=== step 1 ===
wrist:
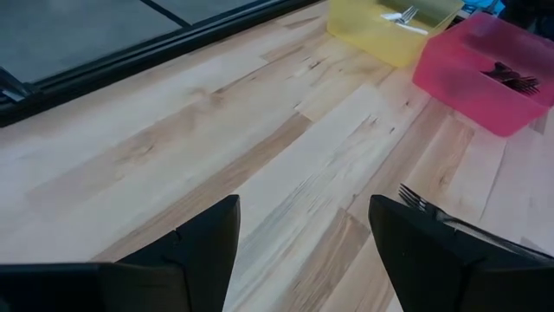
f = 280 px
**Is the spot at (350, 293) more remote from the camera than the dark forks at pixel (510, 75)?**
no

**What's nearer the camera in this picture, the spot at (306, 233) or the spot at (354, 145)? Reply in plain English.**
Measured from the camera, the closer of the spot at (306, 233) and the spot at (354, 145) is the spot at (306, 233).

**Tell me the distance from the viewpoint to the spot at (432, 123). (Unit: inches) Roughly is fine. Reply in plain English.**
The distance between the lens and the spot at (432, 123) is 16 inches.

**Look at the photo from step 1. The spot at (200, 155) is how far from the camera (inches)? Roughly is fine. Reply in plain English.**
In camera coordinates, the spot at (200, 155) has a depth of 12 inches.

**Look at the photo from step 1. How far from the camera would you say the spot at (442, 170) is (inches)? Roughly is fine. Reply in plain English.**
Relative to the camera, the spot at (442, 170) sits at a depth of 14 inches.

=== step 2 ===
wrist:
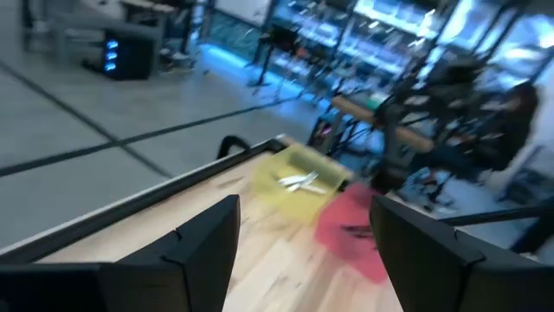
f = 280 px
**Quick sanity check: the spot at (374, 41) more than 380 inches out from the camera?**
no

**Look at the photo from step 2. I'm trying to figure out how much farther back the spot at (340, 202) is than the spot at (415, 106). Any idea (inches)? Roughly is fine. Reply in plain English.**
The front-to-back separation from the spot at (415, 106) back to the spot at (340, 202) is 6 inches.

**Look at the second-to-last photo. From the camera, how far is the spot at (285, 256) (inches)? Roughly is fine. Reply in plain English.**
Relative to the camera, the spot at (285, 256) sits at a depth of 10 inches.

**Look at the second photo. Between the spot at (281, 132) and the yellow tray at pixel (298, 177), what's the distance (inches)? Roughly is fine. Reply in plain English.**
The distance from the spot at (281, 132) to the yellow tray at pixel (298, 177) is 101 inches.

